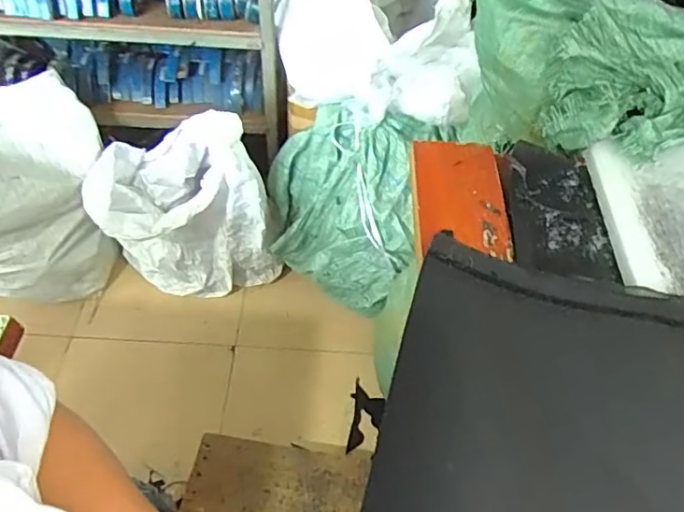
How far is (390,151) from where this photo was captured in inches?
56.44

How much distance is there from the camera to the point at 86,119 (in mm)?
1428

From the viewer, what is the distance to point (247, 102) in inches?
64.24

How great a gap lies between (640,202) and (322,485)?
0.979 meters

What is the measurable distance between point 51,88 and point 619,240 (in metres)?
1.308

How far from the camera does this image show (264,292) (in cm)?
175.1

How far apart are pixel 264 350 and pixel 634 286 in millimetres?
1230

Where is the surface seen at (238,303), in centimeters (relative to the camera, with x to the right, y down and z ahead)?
(-31.9, 14.6, 174.0)

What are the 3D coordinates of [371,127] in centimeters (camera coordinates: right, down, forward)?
(7.5, -32.9, 144.2)

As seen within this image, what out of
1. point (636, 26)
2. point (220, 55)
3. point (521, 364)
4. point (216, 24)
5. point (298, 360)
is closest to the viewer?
point (521, 364)

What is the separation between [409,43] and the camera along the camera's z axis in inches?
53.78

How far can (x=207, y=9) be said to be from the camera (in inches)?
52.63

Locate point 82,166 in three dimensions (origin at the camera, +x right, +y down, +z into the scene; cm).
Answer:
(-66.9, -23.0, 145.4)

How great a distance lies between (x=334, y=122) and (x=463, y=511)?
1124 mm

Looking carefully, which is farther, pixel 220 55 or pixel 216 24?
pixel 220 55

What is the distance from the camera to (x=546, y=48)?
2.644ft

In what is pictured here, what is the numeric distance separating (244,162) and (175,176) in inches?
9.78

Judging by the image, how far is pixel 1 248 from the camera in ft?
4.638

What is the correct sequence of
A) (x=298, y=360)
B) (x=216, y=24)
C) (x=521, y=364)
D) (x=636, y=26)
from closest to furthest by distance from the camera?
(x=521, y=364) < (x=636, y=26) < (x=216, y=24) < (x=298, y=360)

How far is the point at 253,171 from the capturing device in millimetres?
1433

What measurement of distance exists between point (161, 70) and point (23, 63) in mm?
348

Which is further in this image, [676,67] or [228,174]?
[228,174]

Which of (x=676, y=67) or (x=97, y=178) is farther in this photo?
(x=97, y=178)
